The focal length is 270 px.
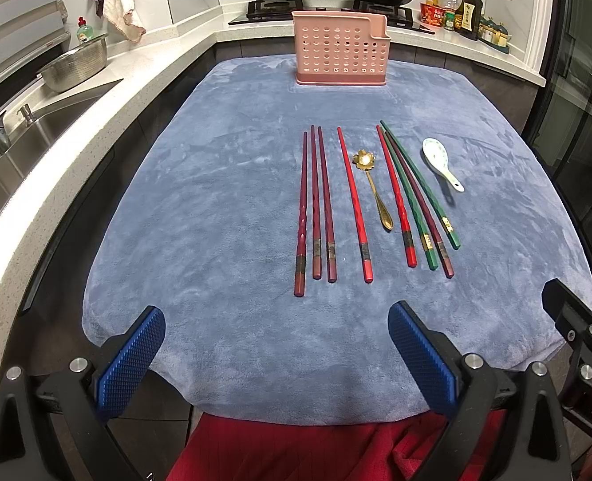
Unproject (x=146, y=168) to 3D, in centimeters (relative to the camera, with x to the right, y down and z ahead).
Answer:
(-22.0, -10.5, 34.9)

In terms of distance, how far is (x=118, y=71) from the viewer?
0.514m

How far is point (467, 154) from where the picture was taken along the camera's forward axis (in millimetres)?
350

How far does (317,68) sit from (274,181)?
0.297 meters

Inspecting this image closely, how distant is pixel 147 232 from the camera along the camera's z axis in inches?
11.08

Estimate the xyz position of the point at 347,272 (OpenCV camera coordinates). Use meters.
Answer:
(0.048, 0.030, 0.251)

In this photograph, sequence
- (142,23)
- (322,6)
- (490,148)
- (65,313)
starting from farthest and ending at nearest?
(322,6) → (142,23) → (490,148) → (65,313)

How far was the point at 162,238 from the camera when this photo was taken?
0.278 m

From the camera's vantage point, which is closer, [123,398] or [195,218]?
[123,398]

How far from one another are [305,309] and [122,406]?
18.0 centimetres

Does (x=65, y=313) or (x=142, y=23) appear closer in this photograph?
(x=65, y=313)

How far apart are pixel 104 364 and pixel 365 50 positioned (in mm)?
568

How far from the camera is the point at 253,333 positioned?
221 millimetres

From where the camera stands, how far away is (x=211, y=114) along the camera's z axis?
1.381 ft

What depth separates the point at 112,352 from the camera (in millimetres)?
70

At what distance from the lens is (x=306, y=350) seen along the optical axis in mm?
213

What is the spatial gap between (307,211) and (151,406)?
63.6 cm

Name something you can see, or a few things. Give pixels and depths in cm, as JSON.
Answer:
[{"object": "metal bowl", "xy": [73, 66], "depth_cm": 46.9}, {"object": "gold spoon", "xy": [376, 190], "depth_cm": 30.8}, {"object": "grey-blue cloth", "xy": [207, 203], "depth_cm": 30.2}, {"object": "pink perforated utensil holder", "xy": [340, 48], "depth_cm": 40.8}, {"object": "white ceramic spoon", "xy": [442, 163], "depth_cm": 32.3}]
